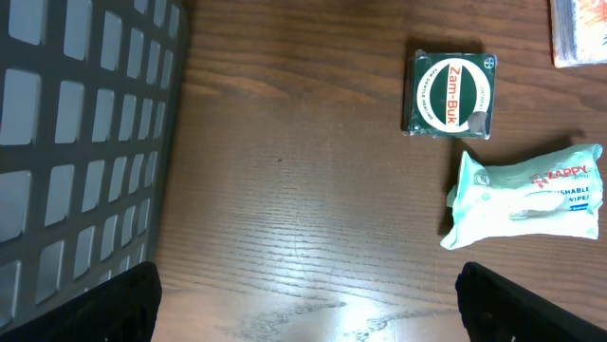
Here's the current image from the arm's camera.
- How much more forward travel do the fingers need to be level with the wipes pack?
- Something like 4.9 in.
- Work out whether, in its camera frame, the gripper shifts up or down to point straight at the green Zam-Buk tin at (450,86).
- Up from the camera's view.
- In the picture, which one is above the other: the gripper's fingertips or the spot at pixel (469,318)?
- In the picture, the gripper's fingertips are above the spot at pixel (469,318).
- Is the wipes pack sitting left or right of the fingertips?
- I'd say right.
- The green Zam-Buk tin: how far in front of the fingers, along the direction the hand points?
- 6.5 in or so.
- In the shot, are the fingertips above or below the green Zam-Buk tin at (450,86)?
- In the shot, the fingertips are below the green Zam-Buk tin at (450,86).
